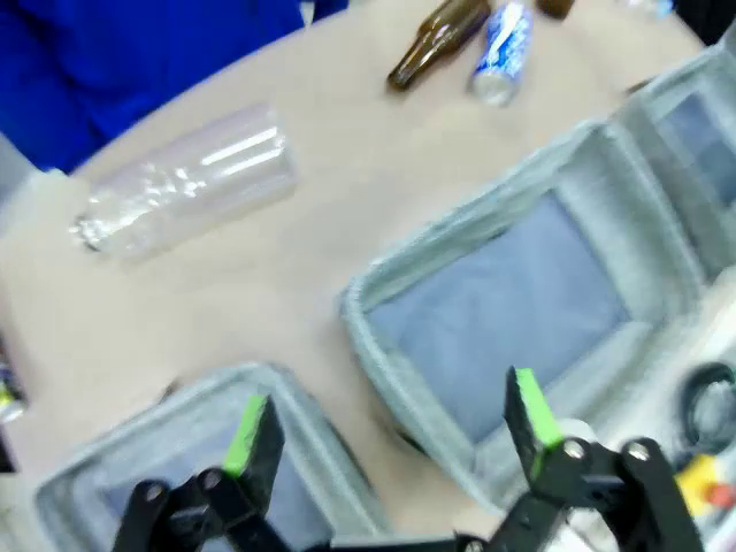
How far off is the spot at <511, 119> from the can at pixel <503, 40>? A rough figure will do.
Roughly 9 centimeters

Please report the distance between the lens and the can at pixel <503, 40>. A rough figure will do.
Roughly 39 centimeters

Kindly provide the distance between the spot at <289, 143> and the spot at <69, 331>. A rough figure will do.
Roughly 31 centimeters

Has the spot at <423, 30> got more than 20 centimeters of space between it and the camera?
Yep

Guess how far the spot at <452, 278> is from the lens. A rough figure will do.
Roughly 38 centimeters

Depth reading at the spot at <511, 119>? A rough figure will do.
Roughly 42 centimeters

